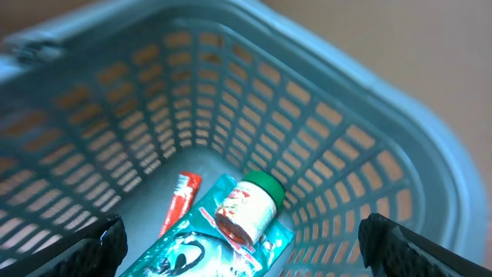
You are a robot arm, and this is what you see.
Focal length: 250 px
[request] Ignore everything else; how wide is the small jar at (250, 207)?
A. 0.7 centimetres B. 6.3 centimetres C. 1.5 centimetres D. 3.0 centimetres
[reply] B
